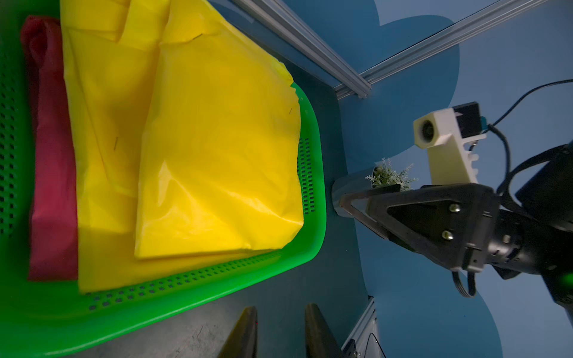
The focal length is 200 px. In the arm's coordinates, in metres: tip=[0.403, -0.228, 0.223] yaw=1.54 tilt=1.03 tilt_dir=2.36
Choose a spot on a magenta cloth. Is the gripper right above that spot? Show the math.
Magenta cloth: pixel (54, 206)
Going straight down, the gripper lands at: (168, 265)
Offset right in the picture ≈ -0.081 m
Offset up in the picture ≈ 0.048 m
Picture right, in the arm's axes = (cos(yaw), sin(yaw)) = (cos(1.54), sin(1.54)) = (0.031, 1.000)
Picture up, in the arm's axes = (-sin(yaw), cos(yaw)) = (-1.000, 0.031)
Move = offset right · picture right + offset up · picture up = -0.081 · (0.031, 1.000) + 0.048 · (-1.000, 0.031) = (-0.051, -0.080) m
Goal = tip + move = (0.403, -0.228) + (-0.051, -0.080) = (0.352, -0.308) m
Length of the move = √((-0.051)² + (-0.080)²) = 0.095 m
Lined up (within 0.02 m)? 0.095 ≥ 0.02, so no
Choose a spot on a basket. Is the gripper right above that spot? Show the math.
Basket: pixel (54, 322)
Going straight down, the gripper lands at: (168, 265)
Offset right in the picture ≈ -0.070 m
Offset up in the picture ≈ -0.023 m
Picture right, in the arm's axes = (cos(yaw), sin(yaw)) = (cos(1.54), sin(1.54)) = (0.031, 1.000)
Picture up, in the arm's axes = (-sin(yaw), cos(yaw)) = (-1.000, 0.031)
Move = offset right · picture right + offset up · picture up = -0.070 · (0.031, 1.000) + (-0.023) · (-1.000, 0.031) = (0.021, -0.071) m
Goal = tip + move = (0.403, -0.228) + (0.021, -0.071) = (0.424, -0.299) m
Length of the move = √(0.021² + (-0.071)²) = 0.074 m
Lined up (within 0.02 m)? 0.074 ≥ 0.02, so no
